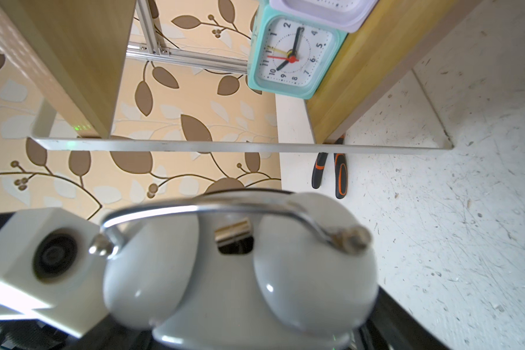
is the teal clock @ (295, 45) more right than the gripper fingers
Answer:
Yes
How much more forward travel do the fingers need to be level with the teal clock @ (295, 45)? I need it in centimeters.
Answer:
9.4
in my own camera frame should I move up or down so I'm pointing straight at the teal clock @ (295, 45)
Answer:
up
